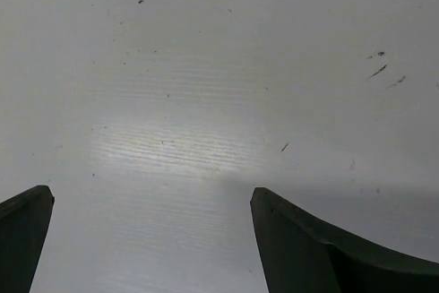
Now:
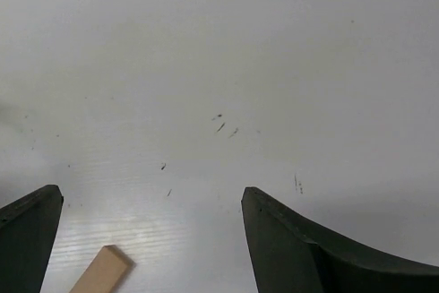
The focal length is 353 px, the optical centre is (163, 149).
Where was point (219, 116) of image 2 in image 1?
[381, 54]
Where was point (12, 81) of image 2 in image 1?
out of view
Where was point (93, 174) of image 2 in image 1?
[192, 106]
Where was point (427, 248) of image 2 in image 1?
out of view
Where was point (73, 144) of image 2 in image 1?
[173, 65]
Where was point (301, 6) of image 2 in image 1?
out of view
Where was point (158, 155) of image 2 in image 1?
[279, 96]
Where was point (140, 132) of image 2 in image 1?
[260, 61]
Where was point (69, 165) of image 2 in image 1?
[165, 90]
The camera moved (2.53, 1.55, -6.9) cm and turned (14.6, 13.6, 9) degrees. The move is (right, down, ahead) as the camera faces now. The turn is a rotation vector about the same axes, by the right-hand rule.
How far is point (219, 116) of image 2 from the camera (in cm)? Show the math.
In image 1: (381, 54)
Lens distortion: small
With the camera's turn undone = (381, 54) rotated by (-14.6, -13.6, -9) degrees = (264, 129)
Parallax in x = 264 − 219 = 45 px
Pixels from centre = 264 − 163 = 101 px
Depth = (focal length × move right − pixels from centre × move ahead) ÷ parallax = (353 × 2.53 − 101 × (-6.9)) ÷ 45 = (893.09 − (-696.9)) ÷ 45 = 1589.99 ÷ 45 = 35.3 cm
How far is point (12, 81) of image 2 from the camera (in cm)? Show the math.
In image 1: out of view, so can't triangulate
Depth ≈ 40.0 cm
